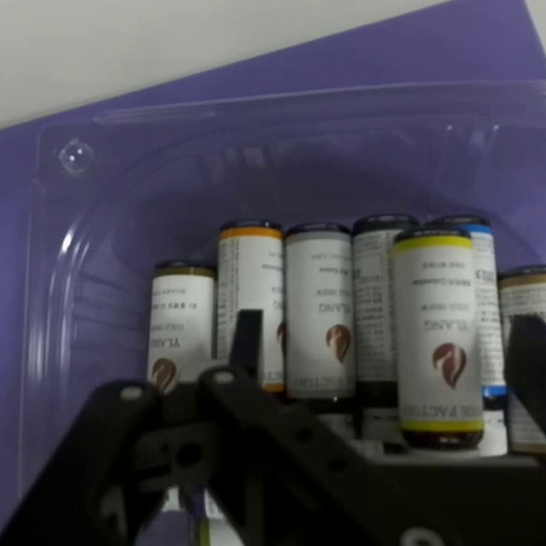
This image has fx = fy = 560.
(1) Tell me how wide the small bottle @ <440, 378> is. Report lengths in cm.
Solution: roughly 2.2 cm
